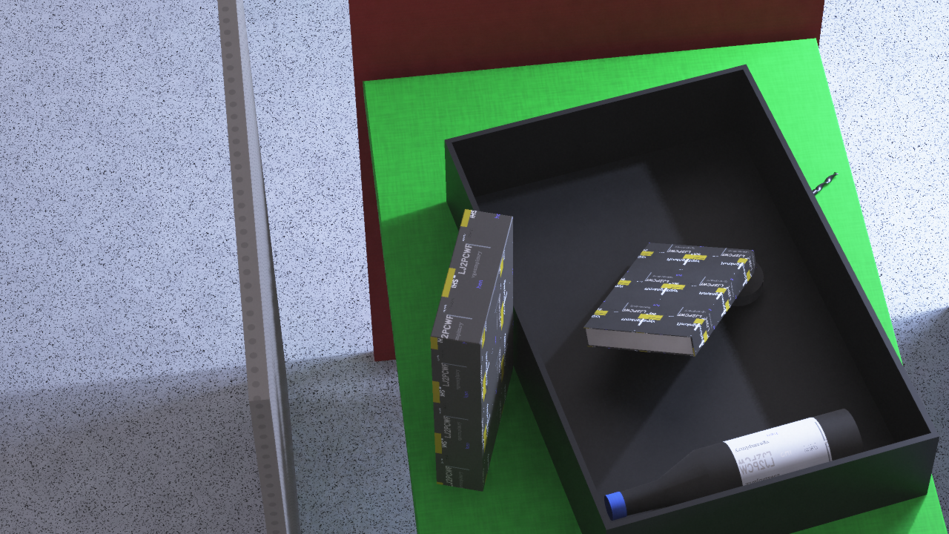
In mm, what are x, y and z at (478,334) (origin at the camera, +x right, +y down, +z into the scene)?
(4, 74, 2922)

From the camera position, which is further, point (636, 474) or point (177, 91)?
point (177, 91)

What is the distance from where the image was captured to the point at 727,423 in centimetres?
319.5

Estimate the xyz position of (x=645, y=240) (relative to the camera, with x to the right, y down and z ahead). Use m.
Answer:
(0.215, -0.033, 3.369)

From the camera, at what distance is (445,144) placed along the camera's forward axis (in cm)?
332.5

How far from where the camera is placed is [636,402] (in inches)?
126.62

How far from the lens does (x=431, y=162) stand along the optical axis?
345.7cm

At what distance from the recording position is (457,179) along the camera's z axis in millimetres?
3302

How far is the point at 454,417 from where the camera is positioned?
9.960 feet

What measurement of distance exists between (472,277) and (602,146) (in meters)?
0.505

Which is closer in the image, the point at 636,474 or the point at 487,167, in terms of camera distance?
the point at 636,474

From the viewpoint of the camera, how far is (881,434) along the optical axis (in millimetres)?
3183

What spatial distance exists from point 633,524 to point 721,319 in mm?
405

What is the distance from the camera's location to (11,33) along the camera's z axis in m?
4.495

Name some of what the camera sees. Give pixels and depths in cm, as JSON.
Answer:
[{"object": "bottle", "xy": [744, 463], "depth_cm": 307.1}]

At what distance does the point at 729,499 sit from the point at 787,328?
34.9 cm

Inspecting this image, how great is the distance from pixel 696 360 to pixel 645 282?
0.371 ft

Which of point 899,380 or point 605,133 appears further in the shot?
point 605,133
